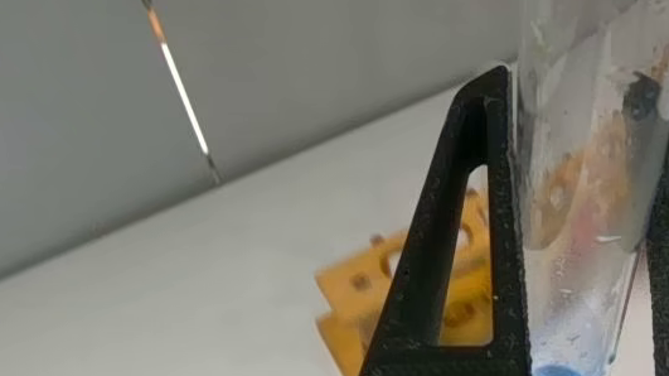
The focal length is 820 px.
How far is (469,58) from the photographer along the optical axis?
2.122 feet

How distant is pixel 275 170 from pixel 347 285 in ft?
0.700

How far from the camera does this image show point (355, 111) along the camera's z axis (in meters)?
0.637

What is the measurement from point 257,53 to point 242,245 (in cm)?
13.1

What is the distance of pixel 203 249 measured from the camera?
58.6 cm

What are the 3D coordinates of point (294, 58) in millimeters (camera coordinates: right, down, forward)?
(-26, -92, 587)

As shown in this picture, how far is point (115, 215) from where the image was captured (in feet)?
2.014

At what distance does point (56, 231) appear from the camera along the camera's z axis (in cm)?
60.2

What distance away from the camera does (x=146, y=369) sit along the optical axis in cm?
52.8

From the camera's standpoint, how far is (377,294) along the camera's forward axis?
1.375 ft

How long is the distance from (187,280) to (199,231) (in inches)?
1.65

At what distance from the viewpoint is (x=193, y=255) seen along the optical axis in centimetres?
58.4

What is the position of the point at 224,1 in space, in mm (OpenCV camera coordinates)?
(-68, -120, 540)

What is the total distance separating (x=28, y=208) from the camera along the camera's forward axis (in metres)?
0.583

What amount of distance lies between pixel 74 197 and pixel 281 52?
16.7 cm

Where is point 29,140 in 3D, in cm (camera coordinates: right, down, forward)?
(-18.5, -3.1, 55.1)
